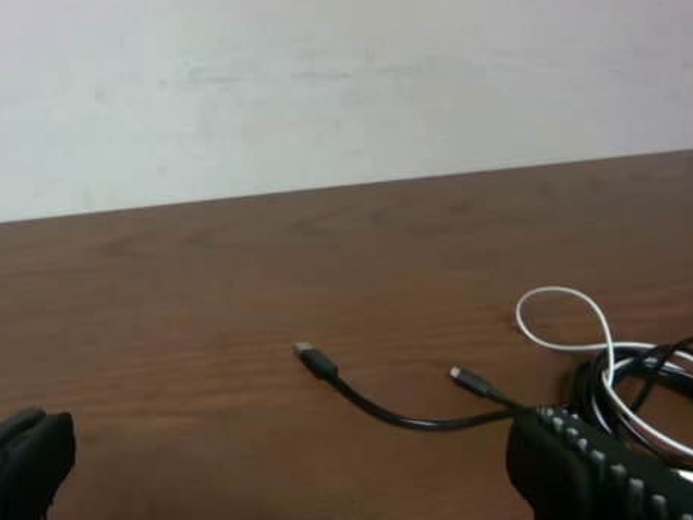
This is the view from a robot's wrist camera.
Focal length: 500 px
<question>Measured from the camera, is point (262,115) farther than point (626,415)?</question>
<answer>yes</answer>
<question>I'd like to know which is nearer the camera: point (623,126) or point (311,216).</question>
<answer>point (311,216)</answer>
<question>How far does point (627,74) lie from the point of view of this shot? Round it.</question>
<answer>73 centimeters</answer>
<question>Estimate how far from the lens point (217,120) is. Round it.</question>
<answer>55 centimeters</answer>
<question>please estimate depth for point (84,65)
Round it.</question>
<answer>48 centimeters</answer>
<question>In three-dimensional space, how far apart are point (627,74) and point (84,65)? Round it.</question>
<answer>70 centimeters</answer>
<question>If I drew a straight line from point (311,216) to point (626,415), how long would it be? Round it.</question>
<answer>36 centimeters</answer>
